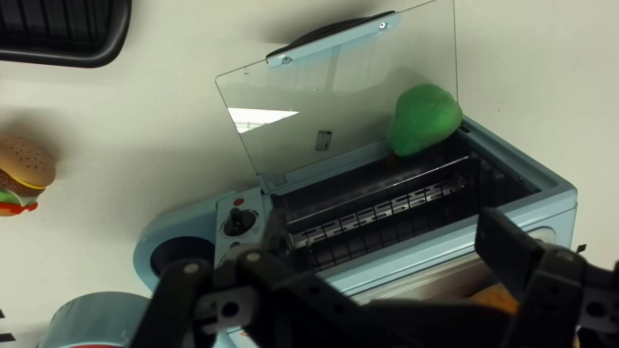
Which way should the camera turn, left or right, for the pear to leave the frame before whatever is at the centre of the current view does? Left.
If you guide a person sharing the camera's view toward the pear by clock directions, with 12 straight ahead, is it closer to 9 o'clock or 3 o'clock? 3 o'clock.
